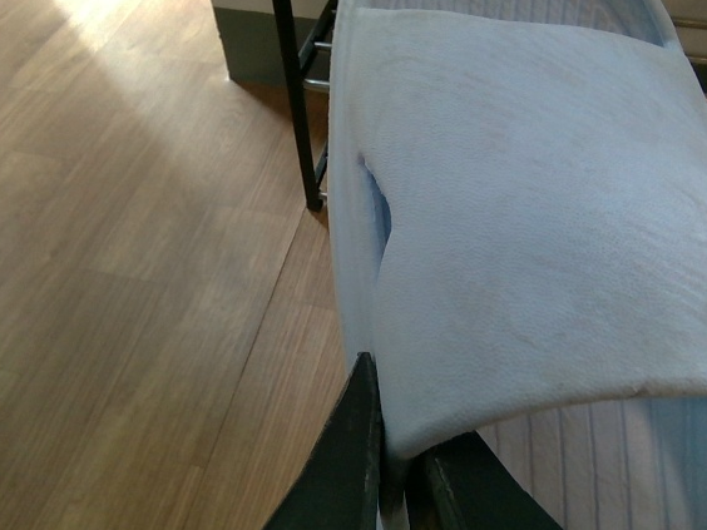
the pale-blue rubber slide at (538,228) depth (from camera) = 0.073 metres
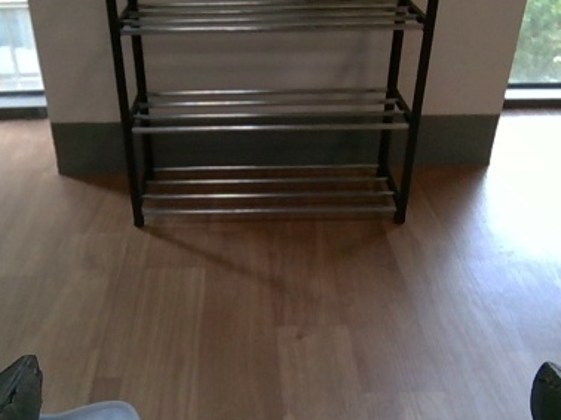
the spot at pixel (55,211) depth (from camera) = 1.135 metres
